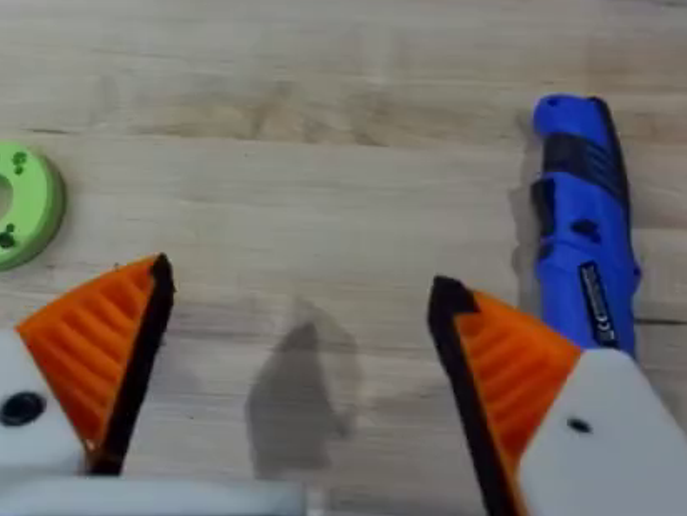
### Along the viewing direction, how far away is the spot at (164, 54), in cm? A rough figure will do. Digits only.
43

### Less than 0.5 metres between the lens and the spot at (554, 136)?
yes

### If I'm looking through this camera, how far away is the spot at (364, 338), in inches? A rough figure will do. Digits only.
15

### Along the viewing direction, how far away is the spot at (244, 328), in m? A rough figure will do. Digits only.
0.38

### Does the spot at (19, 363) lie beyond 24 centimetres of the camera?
no

